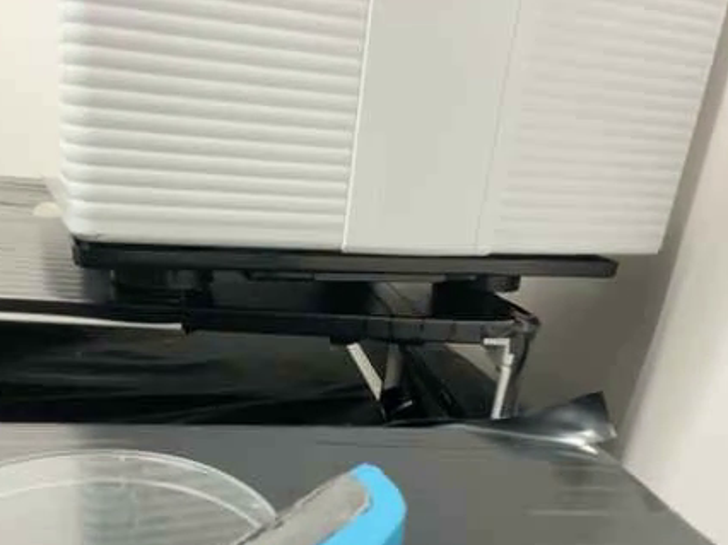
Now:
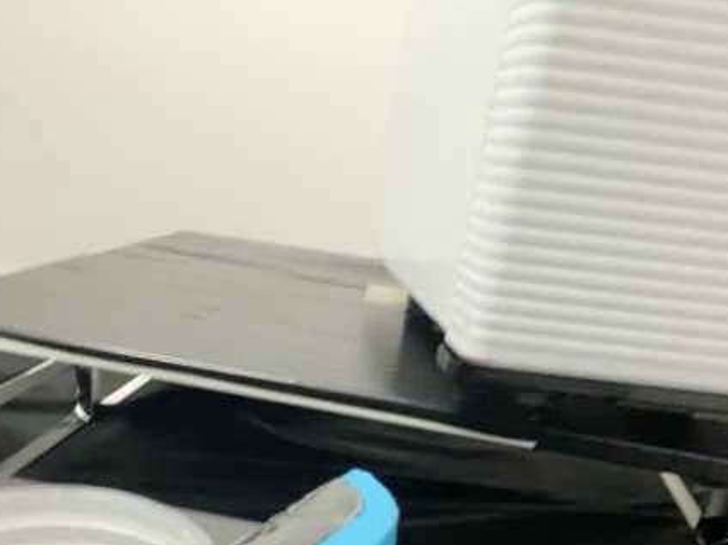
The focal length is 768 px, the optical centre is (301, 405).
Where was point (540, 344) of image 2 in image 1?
[144, 214]
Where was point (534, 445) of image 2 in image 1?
[183, 325]
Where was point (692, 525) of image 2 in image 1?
[377, 398]
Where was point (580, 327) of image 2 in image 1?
[178, 194]
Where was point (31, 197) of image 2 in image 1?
out of view
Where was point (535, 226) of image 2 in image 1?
[112, 90]
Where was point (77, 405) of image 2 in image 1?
out of view
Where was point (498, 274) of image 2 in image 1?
[86, 144]
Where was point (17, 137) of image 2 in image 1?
out of view
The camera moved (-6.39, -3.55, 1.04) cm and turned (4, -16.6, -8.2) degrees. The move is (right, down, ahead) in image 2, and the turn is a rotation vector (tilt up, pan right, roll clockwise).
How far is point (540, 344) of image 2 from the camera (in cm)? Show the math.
In image 1: (144, 214)
Lens distortion: small
Without the rotation = (144, 214) rotated by (-4, 16.6, 8.2) degrees = (393, 268)
Disparity in x = 393 - 540 = -147 px
Pixels from centre = 393 - 301 = 92 px
Depth = (focal length × move right - pixels from centre × move ahead) / disparity = (768 × (-6.39) - 92 × 1.04) / (-147) = (-4907.52 - 95.68) / (-147) = -5003.2 / (-147) = 34.0 cm
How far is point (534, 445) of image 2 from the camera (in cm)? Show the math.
In image 1: (183, 325)
Lens distortion: small
Without the rotation = (183, 325) rotated by (-4, 16.6, 8.2) degrees = (415, 379)
Disparity in x = 415 - 534 = -119 px
Pixels from centre = 415 - 301 = 114 px
Depth = (focal length × move right - pixels from centre × move ahead) / disparity = (768 × (-6.39) - 114 × 1.04) / (-119) = (-4907.52 - 118.56) / (-119) = -5026.08 / (-119) = 42.2 cm
